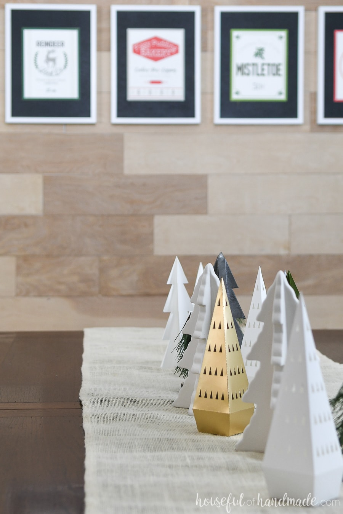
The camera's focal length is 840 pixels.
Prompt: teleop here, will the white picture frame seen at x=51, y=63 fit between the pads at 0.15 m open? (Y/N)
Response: N.

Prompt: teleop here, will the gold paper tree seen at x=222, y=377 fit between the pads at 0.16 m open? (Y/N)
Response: Y.

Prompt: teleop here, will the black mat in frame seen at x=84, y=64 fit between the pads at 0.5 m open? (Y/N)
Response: Y.

